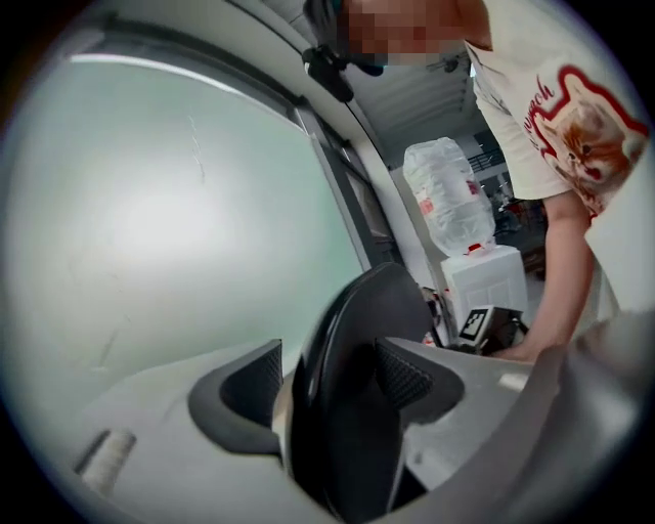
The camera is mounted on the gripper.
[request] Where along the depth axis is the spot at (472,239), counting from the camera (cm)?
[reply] It's about 41.9 cm away.
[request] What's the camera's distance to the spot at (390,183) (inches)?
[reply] Its depth is about 62.8 in.
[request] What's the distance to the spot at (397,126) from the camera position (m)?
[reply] Estimated at 1.991 m.
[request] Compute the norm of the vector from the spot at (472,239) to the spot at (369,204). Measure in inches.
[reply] roughly 54.5 in
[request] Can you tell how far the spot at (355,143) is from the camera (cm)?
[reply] About 168.5 cm from the camera.
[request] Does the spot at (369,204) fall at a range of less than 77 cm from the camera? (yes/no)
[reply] No.
